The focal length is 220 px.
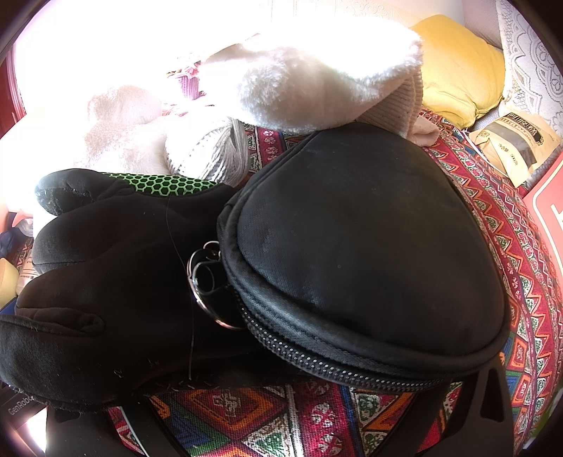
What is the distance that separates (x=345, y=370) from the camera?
55 millimetres

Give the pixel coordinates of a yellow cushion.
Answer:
(457, 70)

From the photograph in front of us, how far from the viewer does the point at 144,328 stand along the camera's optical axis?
0.062m

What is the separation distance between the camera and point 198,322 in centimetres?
7.3

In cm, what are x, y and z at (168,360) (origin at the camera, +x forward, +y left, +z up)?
(6.5, 4.2, -4.8)

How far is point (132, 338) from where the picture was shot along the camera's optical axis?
0.191 ft

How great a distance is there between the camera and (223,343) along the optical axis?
76 millimetres

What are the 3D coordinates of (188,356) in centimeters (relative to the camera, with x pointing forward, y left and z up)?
(6.9, 3.5, -4.7)

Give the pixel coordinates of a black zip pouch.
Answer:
(362,253)

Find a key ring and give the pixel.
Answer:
(208,281)

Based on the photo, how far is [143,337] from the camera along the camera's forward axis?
61mm

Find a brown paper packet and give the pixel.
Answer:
[514, 144]

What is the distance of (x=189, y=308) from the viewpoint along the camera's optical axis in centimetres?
7.5

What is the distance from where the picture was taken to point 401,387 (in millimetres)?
50

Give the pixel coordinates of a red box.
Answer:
(549, 211)
